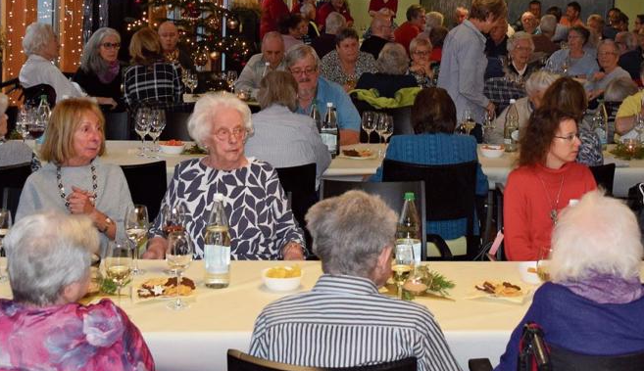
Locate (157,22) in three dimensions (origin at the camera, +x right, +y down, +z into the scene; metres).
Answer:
(-1.79, -1.78, 13.03)

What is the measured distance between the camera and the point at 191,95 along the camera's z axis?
10.2 metres

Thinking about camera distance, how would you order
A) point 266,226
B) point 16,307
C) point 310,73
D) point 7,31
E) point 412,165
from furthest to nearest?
point 7,31, point 310,73, point 412,165, point 266,226, point 16,307

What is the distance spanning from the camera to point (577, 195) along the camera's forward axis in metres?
4.79

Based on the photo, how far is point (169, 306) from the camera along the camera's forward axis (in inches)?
142

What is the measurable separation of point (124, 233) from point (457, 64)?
488cm

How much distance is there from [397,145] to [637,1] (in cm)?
1849

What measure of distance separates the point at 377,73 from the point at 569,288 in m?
6.26

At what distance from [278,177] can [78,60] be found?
8.45 m

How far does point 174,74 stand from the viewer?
352 inches

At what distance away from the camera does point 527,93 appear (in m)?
7.28

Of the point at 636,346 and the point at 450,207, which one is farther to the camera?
the point at 450,207

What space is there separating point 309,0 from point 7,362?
44.6 feet

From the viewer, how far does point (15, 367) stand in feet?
9.09

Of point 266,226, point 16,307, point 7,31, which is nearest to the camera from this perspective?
point 16,307

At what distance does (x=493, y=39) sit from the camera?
1304cm

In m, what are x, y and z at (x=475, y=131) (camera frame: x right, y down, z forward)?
(1.03, -0.36, 7.91)

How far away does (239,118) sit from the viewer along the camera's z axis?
4717 mm

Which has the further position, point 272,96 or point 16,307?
point 272,96

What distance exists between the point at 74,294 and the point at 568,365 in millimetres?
1202

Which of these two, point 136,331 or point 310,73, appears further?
point 310,73

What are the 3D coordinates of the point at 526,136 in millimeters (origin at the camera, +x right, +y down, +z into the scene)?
(841, -201, 4857)

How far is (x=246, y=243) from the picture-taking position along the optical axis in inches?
185
